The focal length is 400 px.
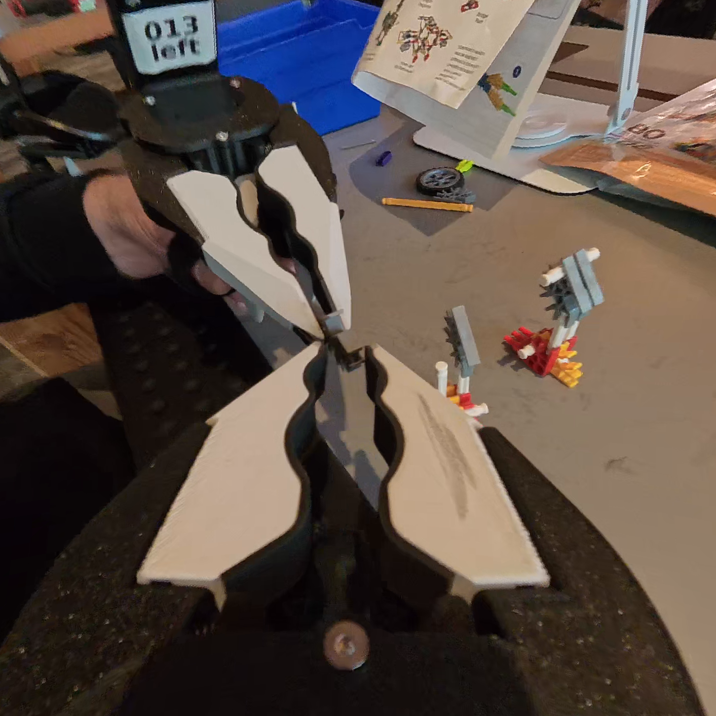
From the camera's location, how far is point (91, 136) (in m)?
0.471

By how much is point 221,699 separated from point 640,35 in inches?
19.26

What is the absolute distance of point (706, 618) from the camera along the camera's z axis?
0.155 meters

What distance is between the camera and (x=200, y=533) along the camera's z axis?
6.7 centimetres

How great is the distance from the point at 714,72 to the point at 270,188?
0.574 meters

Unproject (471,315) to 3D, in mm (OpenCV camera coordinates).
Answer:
(80, -29, 289)

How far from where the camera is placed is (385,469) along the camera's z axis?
21.8cm

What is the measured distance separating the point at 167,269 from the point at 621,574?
1.038 feet

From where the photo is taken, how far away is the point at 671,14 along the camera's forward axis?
68.79 inches

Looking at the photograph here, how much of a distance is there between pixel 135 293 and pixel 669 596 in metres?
0.391

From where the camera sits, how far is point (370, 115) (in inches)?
21.74

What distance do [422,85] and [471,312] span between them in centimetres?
16.1

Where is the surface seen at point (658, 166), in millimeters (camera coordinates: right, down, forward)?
(238, -150, 336)

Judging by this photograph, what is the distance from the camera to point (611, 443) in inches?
8.26

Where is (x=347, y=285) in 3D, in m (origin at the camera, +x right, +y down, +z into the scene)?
(-0.005, -0.030, 0.176)

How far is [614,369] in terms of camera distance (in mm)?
240

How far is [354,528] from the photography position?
179 millimetres

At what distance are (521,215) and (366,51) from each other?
0.186m
